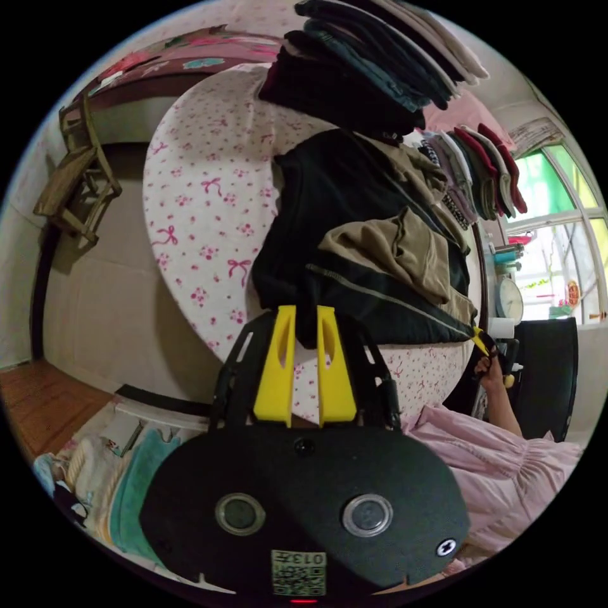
Of the two, the spot at x=254, y=154 and the spot at x=353, y=181, the one nearest the camera is the spot at x=254, y=154.
The actual distance between the spot at x=234, y=187 and the spot at x=254, y=154 is close to 77 mm.
The spot at x=376, y=215 and the spot at x=353, y=181 are 76 mm apart.
Seen from the camera, the spot at x=234, y=187 lies at a depth of 199 mm.
Of the spot at x=341, y=197 and the spot at x=218, y=302, nearest the camera position is the spot at x=218, y=302.
